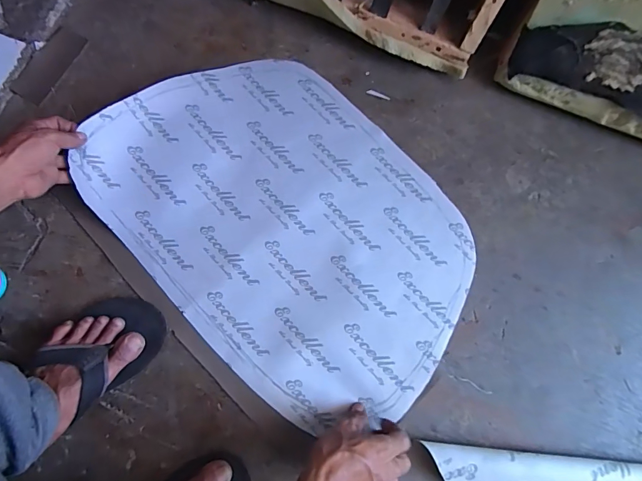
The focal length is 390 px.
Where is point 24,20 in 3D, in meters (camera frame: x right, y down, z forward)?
(-0.486, -0.362, 0.596)

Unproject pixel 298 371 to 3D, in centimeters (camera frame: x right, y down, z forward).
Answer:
(-3.2, 17.7, 52.9)

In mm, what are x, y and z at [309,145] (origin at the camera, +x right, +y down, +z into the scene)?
(-20, -147, 605)

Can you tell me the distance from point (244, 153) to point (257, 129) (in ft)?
0.148

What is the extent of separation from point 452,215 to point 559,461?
0.337 metres

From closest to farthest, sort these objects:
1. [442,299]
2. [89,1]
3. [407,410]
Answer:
[407,410] → [442,299] → [89,1]

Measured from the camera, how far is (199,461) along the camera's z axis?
1.608ft

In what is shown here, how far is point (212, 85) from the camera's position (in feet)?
1.980

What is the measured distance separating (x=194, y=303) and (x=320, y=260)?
0.621 feet

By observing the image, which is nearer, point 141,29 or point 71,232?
point 71,232

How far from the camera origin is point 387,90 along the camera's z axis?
0.638m

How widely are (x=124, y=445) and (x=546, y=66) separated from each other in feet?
2.583

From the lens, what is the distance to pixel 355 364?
532mm

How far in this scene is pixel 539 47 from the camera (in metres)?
0.582

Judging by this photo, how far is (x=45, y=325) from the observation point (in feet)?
1.685

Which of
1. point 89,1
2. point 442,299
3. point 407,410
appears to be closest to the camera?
point 407,410

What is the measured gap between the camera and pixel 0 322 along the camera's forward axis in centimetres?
51.3

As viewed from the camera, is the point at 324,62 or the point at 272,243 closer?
the point at 272,243

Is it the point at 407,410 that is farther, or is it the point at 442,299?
the point at 442,299

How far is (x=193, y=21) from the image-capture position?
640 mm

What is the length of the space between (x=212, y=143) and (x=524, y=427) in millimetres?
591

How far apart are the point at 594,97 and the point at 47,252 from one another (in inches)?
32.59

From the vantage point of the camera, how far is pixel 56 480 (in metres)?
0.477
